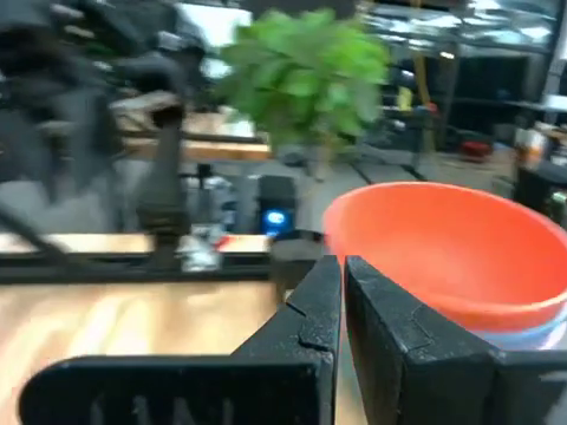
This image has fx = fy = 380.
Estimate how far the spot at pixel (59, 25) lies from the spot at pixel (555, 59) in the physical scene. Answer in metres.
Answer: roughly 4.679 m
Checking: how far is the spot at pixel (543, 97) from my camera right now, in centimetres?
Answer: roughly 368.9 cm
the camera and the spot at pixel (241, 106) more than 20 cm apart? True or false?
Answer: true
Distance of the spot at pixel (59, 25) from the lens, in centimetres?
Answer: roughly 32.0 cm
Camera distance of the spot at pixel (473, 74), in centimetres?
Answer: roughly 395.2 cm
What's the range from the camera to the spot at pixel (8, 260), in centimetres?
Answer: roughly 71.5 cm
